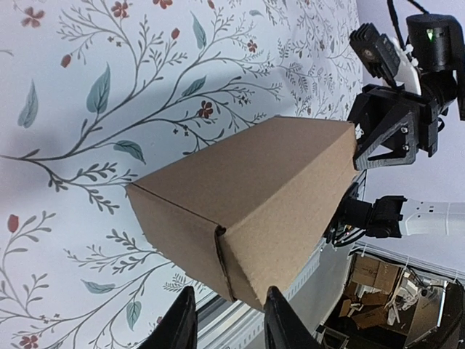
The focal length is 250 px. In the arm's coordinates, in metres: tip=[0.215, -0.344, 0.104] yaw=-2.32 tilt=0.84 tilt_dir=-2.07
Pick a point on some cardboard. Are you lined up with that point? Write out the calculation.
Cardboard: at (240, 212)
Going straight down, the gripper lands at: (122, 220)
Gap right in the image ≈ 0.020 m
Gap up in the image ≈ 0.030 m
Image right, in the arm's axes = (cos(yaw), sin(yaw)) = (cos(-2.32), sin(-2.32)) = (-0.681, -0.732)
Image up, in the arm's axes = (-sin(yaw), cos(yaw)) = (0.732, -0.681)
Move = gap right · image right + gap up · image up = 0.020 · (-0.681, -0.732) + 0.030 · (0.732, -0.681) = (0.008, -0.035) m
New position = tip + move = (0.215, -0.344) + (0.008, -0.035) = (0.223, -0.379) m
Length of the move = √(0.008² + (-0.035)²) = 0.036 m
Lined up (within 0.02 m)? 0.036 ≥ 0.02, so no
